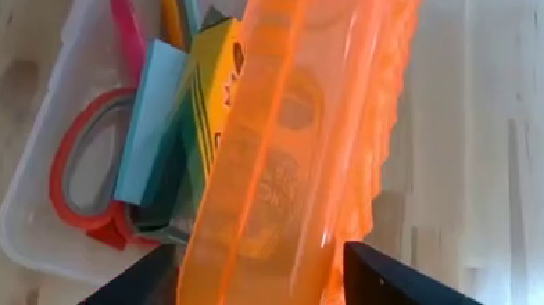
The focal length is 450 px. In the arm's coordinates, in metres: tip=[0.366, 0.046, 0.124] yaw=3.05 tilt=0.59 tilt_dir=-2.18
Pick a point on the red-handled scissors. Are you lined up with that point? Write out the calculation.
Red-handled scissors: at (83, 161)
Going straight down, the gripper lands at: (265, 260)
Gap right in the image ≈ -0.041 m
Gap up in the image ≈ 0.046 m
Image right, in the arm's axes = (cos(yaw), sin(yaw)) = (cos(3.05), sin(3.05)) = (-0.996, 0.091)
Image up, in the arm's axes = (-sin(yaw), cos(yaw)) = (-0.091, -0.996)
Move = gap right × image right + gap up × image up = -0.041 × (-0.996, 0.091) + 0.046 × (-0.091, -0.996) = (0.037, -0.050) m
New position = tip + move = (0.366, 0.046) + (0.037, -0.050) = (0.403, -0.004) m
Length of the move = √(0.037² + (-0.050)²) = 0.062 m
Lined up (within 0.02 m)? 0.062 ≥ 0.02, so no
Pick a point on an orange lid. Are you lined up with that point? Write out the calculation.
Orange lid: at (306, 128)
Going straight down, the gripper lands at: (265, 260)
Gap right in the image ≈ 0.003 m
Gap up in the image ≈ 0.029 m
Image right, in the arm's axes = (cos(yaw), sin(yaw)) = (cos(3.05), sin(3.05)) = (-0.996, 0.091)
Image up, in the arm's axes = (-sin(yaw), cos(yaw)) = (-0.091, -0.996)
Move = gap right × image right + gap up × image up = 0.003 × (-0.996, 0.091) + 0.029 × (-0.091, -0.996) = (-0.006, -0.029) m
New position = tip + move = (0.366, 0.046) + (-0.006, -0.029) = (0.360, 0.017) m
Length of the move = √((-0.006)² + (-0.029)²) = 0.030 m
Lined up (within 0.02 m)? 0.030 ≥ 0.02, so no
